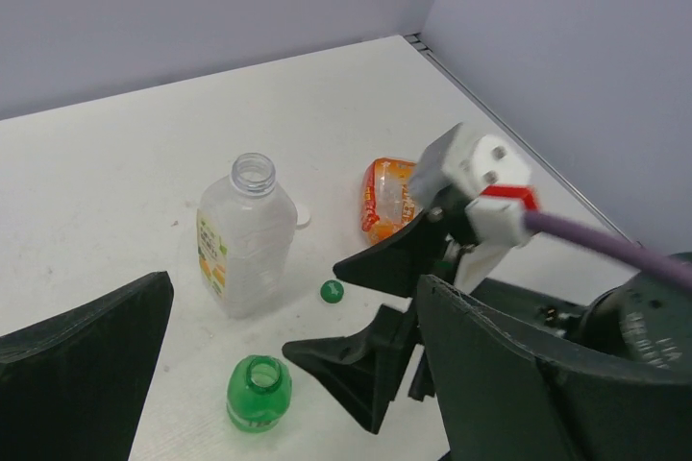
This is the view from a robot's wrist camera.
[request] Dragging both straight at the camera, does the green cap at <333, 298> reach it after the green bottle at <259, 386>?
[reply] Yes.
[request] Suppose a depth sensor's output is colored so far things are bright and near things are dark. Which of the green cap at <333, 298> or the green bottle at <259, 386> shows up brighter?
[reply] The green cap.
